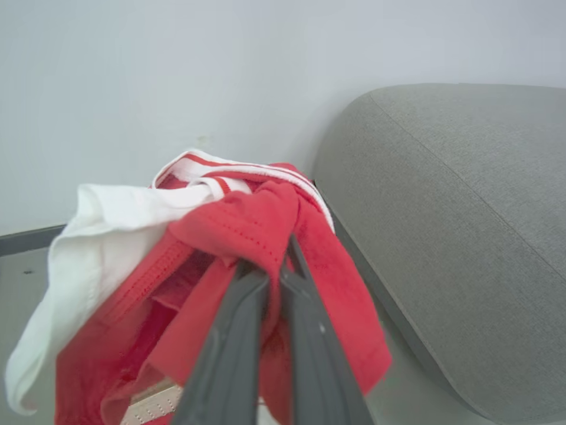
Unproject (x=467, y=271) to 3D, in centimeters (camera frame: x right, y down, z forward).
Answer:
(23.5, 7.5, 36.5)

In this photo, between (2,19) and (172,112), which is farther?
(172,112)

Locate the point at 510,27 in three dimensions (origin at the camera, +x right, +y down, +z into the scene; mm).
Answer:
(453, -368, 577)

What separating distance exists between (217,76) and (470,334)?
19.44 inches

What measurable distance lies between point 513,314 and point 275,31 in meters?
0.472

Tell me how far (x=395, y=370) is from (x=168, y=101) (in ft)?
1.890

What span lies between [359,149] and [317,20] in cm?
20.8

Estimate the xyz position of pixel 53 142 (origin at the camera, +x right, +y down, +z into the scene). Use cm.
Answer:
(-33.4, -10.3, 39.9)

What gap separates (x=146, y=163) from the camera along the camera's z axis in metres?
0.493

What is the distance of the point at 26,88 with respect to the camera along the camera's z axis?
0.336 meters

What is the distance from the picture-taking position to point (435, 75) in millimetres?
600

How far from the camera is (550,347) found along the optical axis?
0.300 m

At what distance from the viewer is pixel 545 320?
12.13 inches

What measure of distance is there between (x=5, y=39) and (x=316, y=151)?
523mm

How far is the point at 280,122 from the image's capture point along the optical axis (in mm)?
543

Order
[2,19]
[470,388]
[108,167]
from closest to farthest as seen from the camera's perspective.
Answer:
[2,19], [470,388], [108,167]

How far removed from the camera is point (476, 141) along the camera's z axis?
453 mm

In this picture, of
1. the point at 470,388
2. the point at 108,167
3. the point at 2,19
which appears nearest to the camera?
the point at 2,19

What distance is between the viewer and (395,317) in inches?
18.20

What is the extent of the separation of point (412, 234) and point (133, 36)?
0.457 m

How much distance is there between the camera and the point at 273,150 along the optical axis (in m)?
0.592

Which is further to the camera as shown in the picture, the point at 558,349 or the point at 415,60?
the point at 415,60
